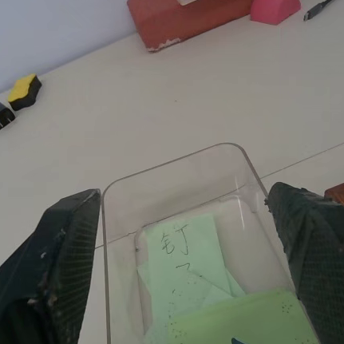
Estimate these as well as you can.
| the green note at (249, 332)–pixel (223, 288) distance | 3.1 centimetres |
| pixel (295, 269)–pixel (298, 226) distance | 1.4 centimetres |
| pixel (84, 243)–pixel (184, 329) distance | 14.6 centimetres |
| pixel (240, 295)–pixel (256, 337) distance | 2.7 centimetres |
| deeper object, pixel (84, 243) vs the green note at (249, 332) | the green note at (249, 332) |
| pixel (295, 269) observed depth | 8.8 centimetres |
